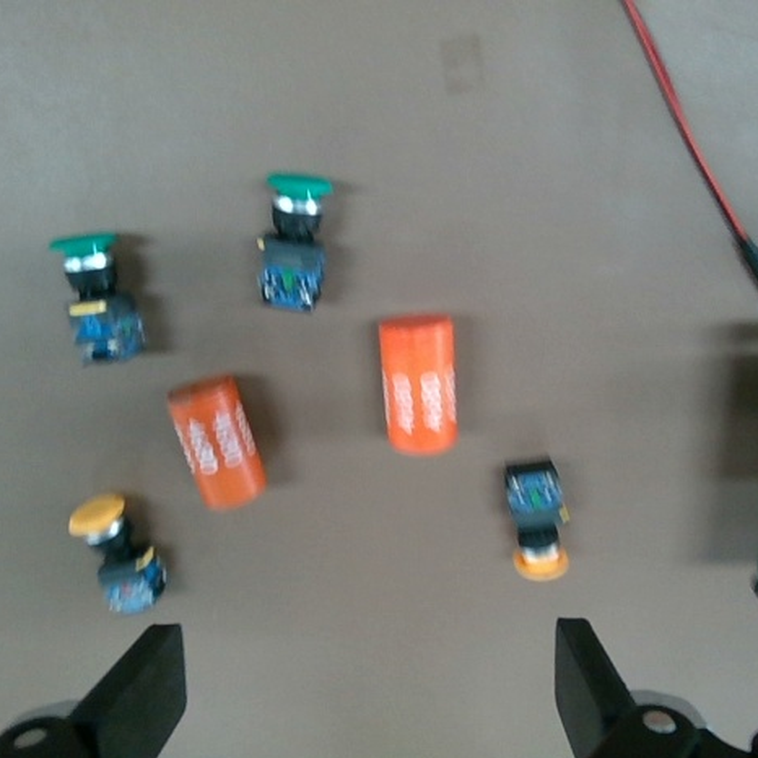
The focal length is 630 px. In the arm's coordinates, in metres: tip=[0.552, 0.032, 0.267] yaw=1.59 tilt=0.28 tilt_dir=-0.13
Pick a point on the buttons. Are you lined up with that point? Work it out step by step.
Buttons: at (287, 244)
Where the gripper would land: (411, 360)
Error right in the image ~ -0.074 m
Error up in the image ~ 0.067 m
Image right, in the arm's axes = (cos(yaw), sin(yaw)) = (cos(1.59), sin(1.59)) = (-0.019, 1.000)
Image up, in the arm's axes = (-sin(yaw), cos(yaw)) = (-1.000, -0.019)
Move = error right * image right + error up * image up = -0.074 * (-0.019, 1.000) + 0.067 * (-1.000, -0.019) = (-0.066, -0.075) m
New position = tip + move = (0.552, 0.032) + (-0.066, -0.075) = (0.486, -0.043) m
Distance to move = sqrt((-0.066)**2 + (-0.075)**2) = 0.100 m
Lined up (within 0.02 m)? 0.100 >= 0.02, so no
